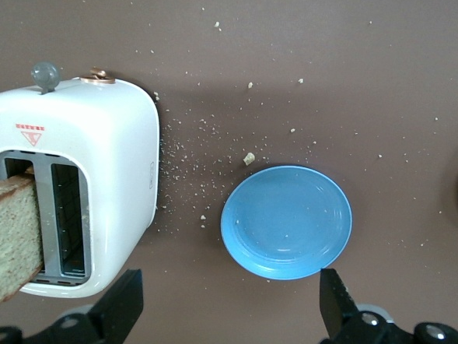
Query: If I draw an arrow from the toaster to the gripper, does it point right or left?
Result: Right
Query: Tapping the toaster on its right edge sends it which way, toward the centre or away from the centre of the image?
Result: Away from the centre
